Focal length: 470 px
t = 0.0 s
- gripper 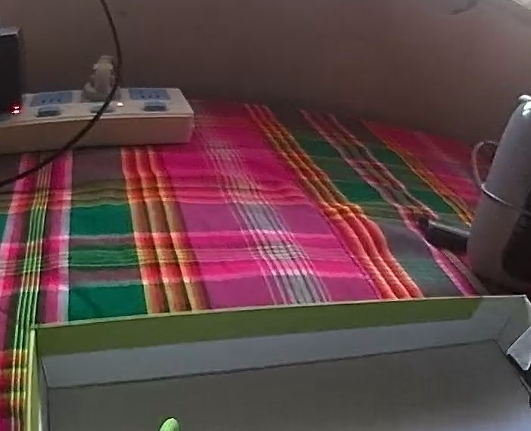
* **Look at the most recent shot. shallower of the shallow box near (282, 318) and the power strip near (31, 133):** shallow box
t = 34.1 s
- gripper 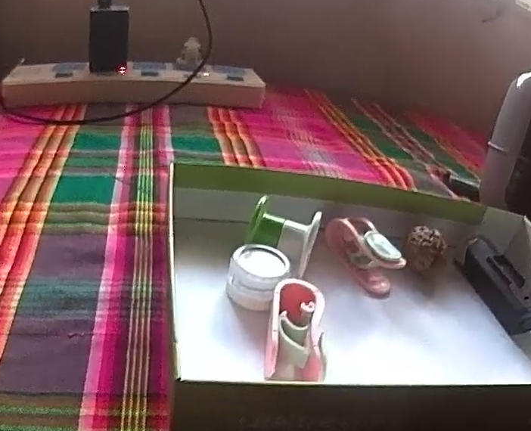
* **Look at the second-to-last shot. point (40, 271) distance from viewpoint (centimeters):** 21.3
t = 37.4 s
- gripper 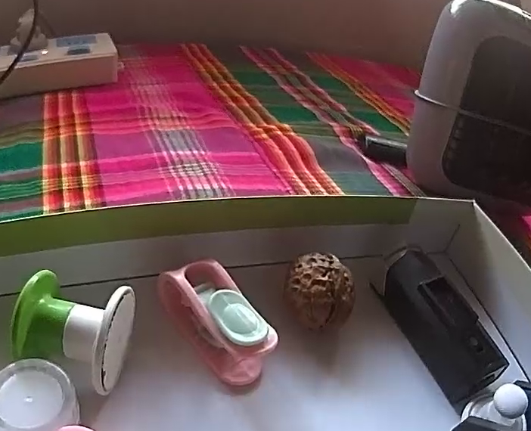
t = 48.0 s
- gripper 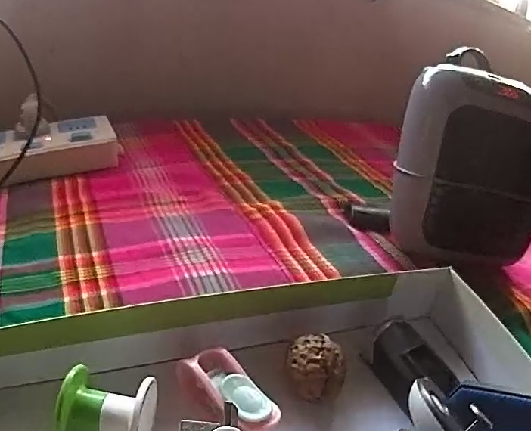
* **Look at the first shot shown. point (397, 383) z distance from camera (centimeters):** 19.8
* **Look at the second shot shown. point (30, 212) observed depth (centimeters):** 24.3
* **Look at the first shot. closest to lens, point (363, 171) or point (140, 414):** point (140, 414)
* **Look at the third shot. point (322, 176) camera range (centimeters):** 27.5
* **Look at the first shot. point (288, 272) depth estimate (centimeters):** 24.9
